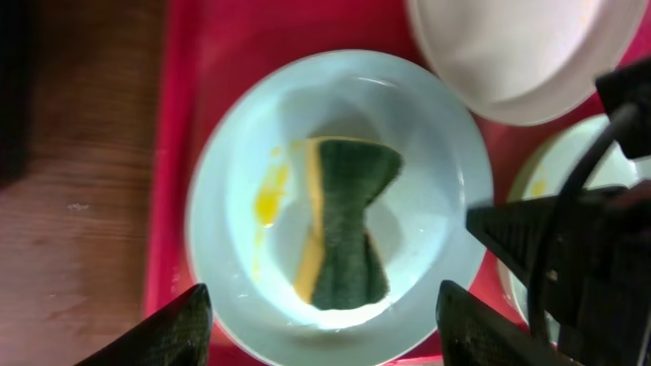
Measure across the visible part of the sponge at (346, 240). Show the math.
Real size ≈ 9.2 cm
Edge pixels: (340, 309), (355, 140)
Size in the image = √((355 − 340)² + (309 − 140)²) = 170 px
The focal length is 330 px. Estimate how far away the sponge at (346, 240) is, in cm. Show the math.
Distance from the camera = focal length × real size ÷ size in the image = 330 × 9.2 ÷ 170 = 17.9 cm
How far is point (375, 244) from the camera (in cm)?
21.9
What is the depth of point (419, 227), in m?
0.226
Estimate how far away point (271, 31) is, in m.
0.181
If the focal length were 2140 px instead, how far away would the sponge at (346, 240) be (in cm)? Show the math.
Distance from the camera = focal length × real size ÷ size in the image = 2140 × 9.2 ÷ 170 = 115.8 cm
